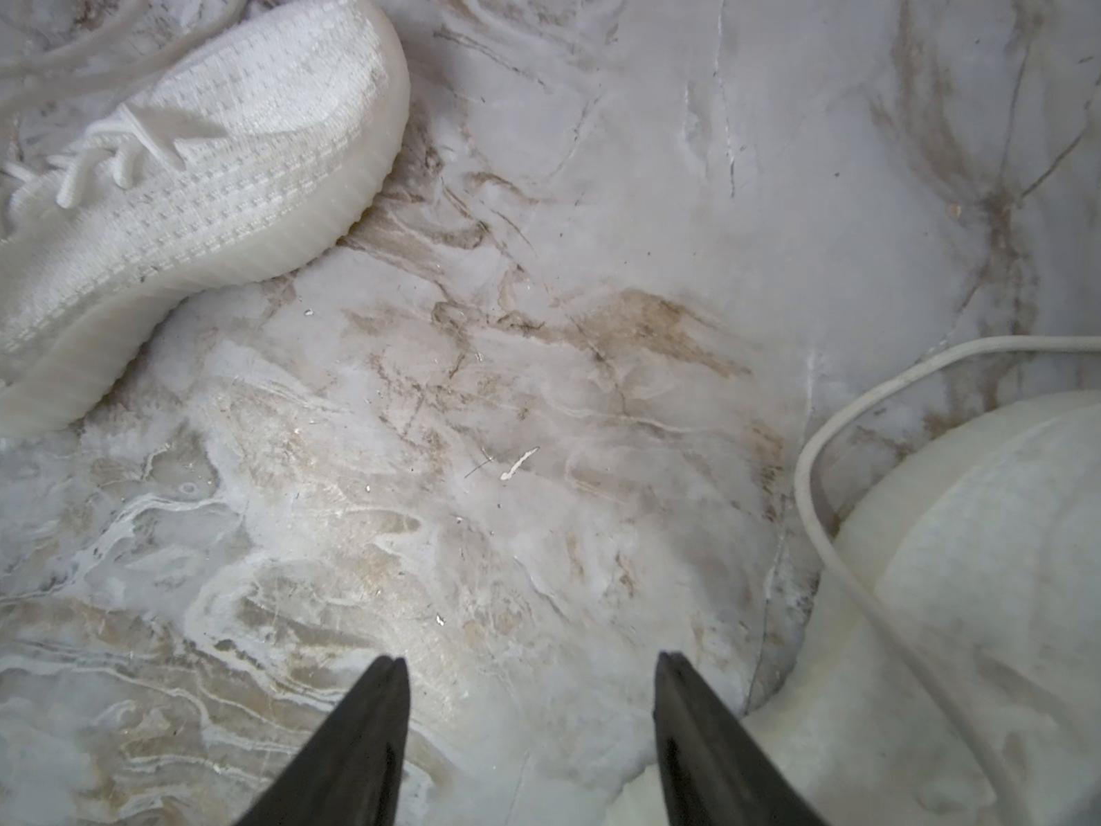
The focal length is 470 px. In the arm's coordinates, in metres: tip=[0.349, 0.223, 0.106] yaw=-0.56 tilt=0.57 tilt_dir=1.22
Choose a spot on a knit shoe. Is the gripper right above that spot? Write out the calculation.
Knit shoe: pixel (202, 192)
Where the gripper would land: (564, 573)
Gap right in the picture ~ -0.130 m
Gap up in the picture ~ 0.132 m
Picture right, in the arm's axes = (cos(yaw), sin(yaw)) = (cos(-0.56), sin(-0.56)) = (0.847, -0.531)
Picture up, in the arm's axes = (-sin(yaw), cos(yaw)) = (0.531, 0.847)
Move = gap right * picture right + gap up * picture up = -0.130 * (0.847, -0.531) + 0.132 * (0.531, 0.847) = (-0.040, 0.181) m
Goal = tip + move = (0.349, 0.223) + (-0.040, 0.181) = (0.309, 0.404) m
Length of the move = sqrt((-0.040)**2 + 0.181**2) = 0.185 m
Lined up (within 0.02 m)? 0.185 >= 0.02, so no
